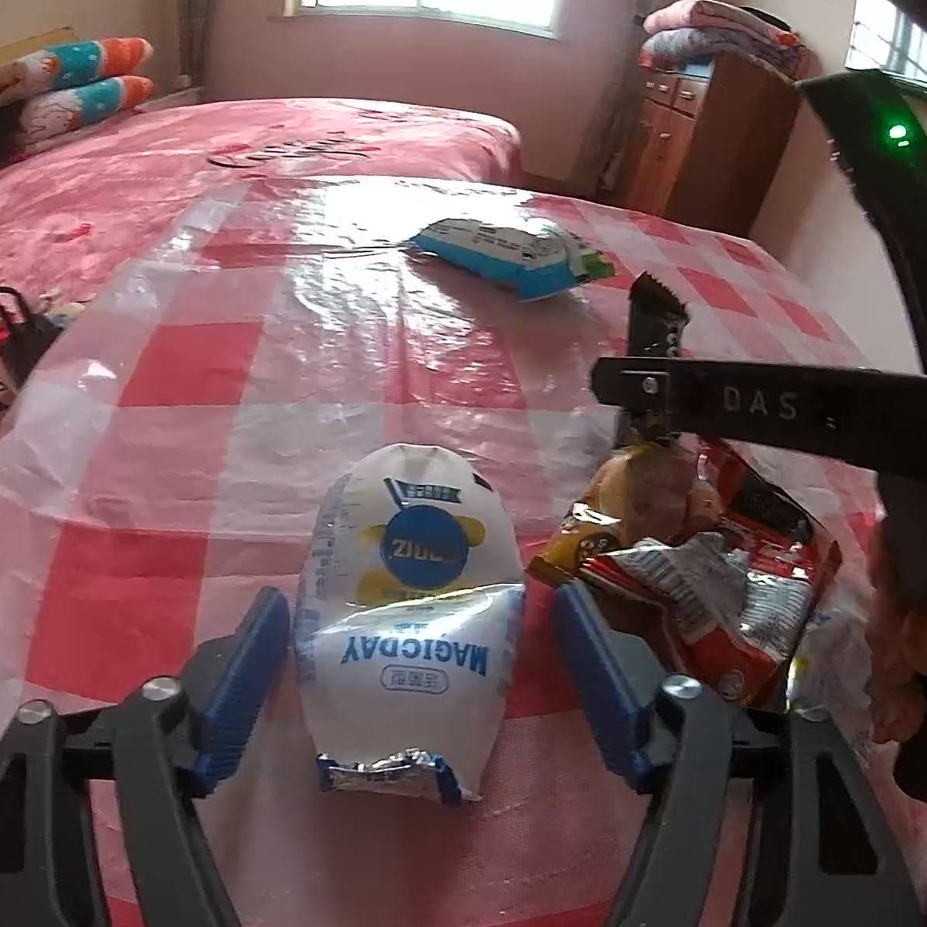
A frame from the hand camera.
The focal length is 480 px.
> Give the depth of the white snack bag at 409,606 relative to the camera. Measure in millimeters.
Roughly 108 millimeters.
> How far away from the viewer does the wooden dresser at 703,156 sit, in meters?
Roughly 0.987 meters.
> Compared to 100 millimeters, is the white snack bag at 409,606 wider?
No.
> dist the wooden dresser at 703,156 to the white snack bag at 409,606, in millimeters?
Roughly 1532 millimeters.
